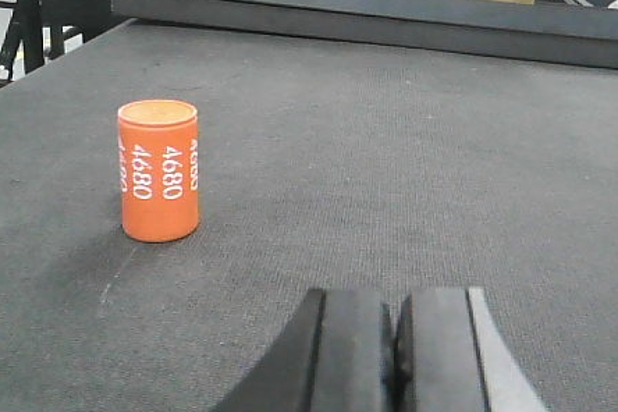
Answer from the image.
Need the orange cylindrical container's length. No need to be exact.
9 cm.

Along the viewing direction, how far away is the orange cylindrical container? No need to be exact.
39 cm.

